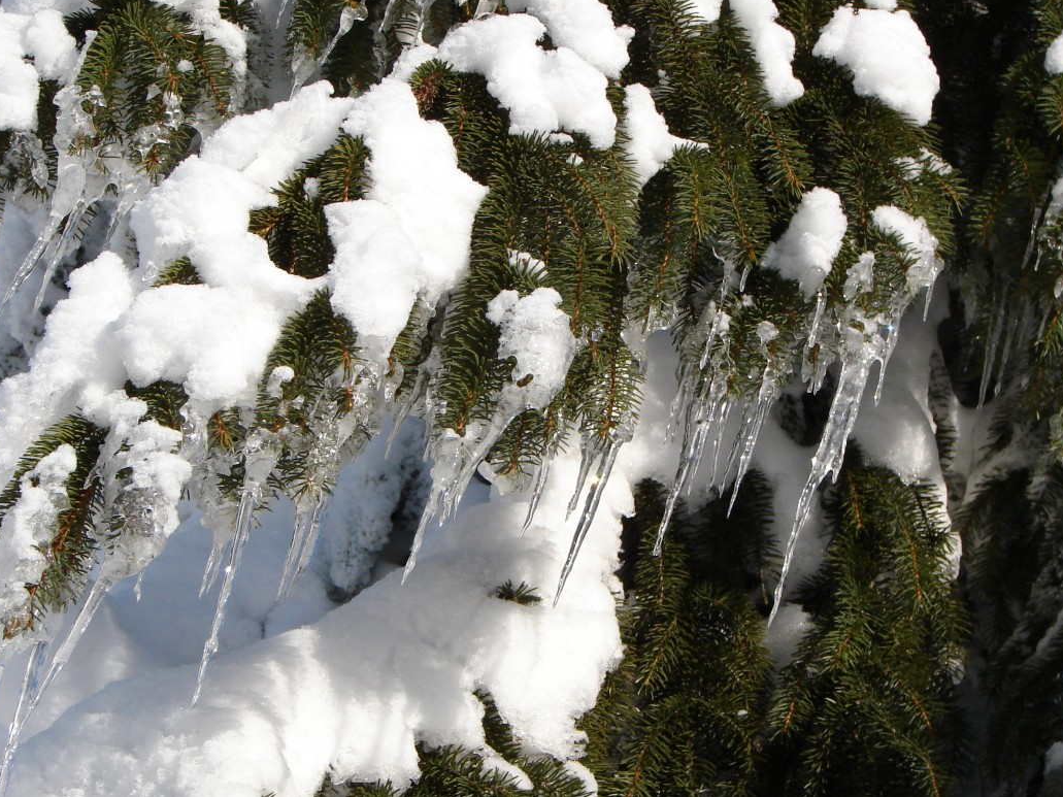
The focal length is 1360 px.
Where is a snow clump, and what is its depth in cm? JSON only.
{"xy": [884, 59], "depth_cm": 107.4}
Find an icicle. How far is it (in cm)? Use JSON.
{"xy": [828, 452], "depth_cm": 107.9}
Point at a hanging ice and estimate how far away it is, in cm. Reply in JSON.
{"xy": [239, 536], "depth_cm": 90.9}
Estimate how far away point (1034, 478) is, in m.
1.291
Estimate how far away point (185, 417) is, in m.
0.832
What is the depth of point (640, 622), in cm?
117.2
